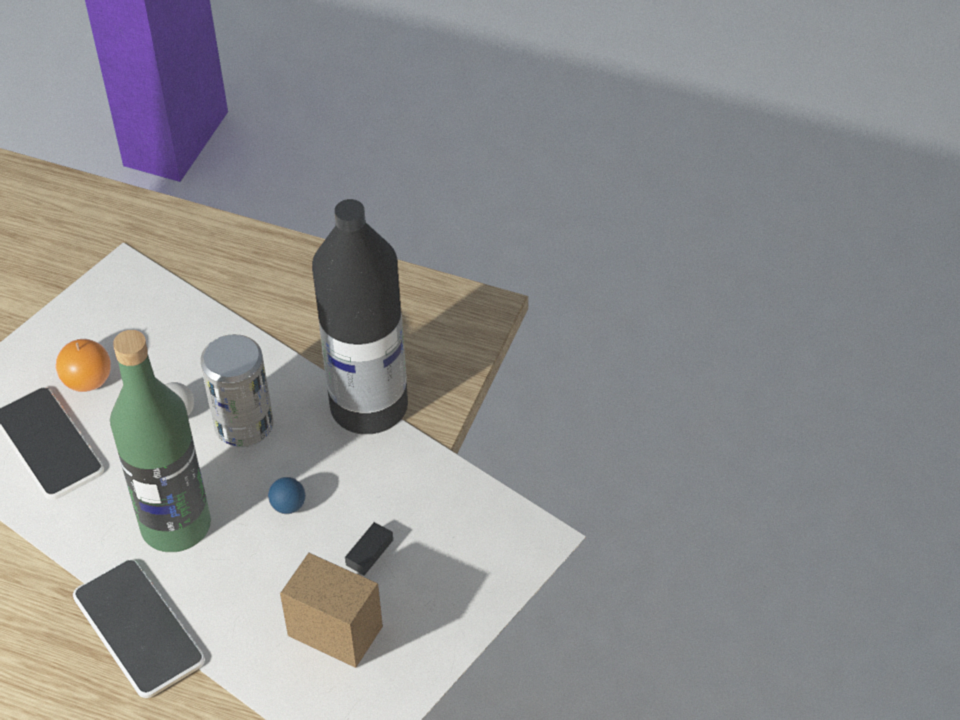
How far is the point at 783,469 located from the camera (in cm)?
292.9

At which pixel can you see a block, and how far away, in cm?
[369, 548], 192.4 cm

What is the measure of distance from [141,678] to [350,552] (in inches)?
9.75

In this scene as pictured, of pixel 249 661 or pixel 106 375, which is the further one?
pixel 106 375

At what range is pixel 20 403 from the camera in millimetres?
2064

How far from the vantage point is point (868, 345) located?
3087mm

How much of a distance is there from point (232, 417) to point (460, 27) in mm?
1791

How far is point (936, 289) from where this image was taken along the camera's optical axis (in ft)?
10.38

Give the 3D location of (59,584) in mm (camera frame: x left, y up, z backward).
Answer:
(438, -234, -1925)

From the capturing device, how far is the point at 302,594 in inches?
71.33

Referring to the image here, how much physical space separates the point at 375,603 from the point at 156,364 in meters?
0.45

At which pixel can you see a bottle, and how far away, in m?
[360,324], 1.894 m

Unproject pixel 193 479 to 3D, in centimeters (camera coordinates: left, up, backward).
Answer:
(29.2, -12.2, -188.0)

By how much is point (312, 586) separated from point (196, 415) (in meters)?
0.33

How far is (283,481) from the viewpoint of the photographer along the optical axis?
195.2 centimetres

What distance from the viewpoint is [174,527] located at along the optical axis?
1.91m

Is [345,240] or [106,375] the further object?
[106,375]

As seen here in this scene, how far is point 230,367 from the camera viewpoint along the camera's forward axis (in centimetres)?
194.5

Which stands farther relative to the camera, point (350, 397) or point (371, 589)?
point (350, 397)
